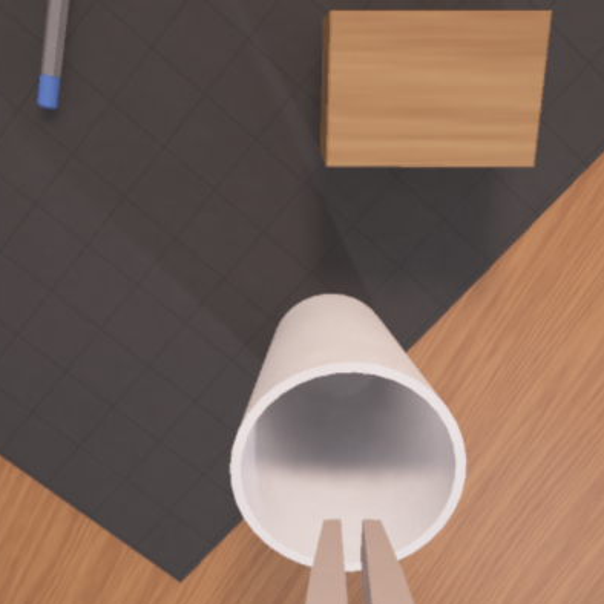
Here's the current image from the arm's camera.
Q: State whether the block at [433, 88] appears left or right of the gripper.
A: I'd say right.
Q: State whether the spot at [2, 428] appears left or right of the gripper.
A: I'd say left.
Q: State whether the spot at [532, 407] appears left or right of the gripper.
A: I'd say right.
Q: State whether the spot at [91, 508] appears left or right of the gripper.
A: I'd say left.
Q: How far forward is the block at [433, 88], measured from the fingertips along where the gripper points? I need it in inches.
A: 6.4 inches.
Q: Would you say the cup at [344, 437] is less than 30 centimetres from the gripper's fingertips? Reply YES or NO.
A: YES
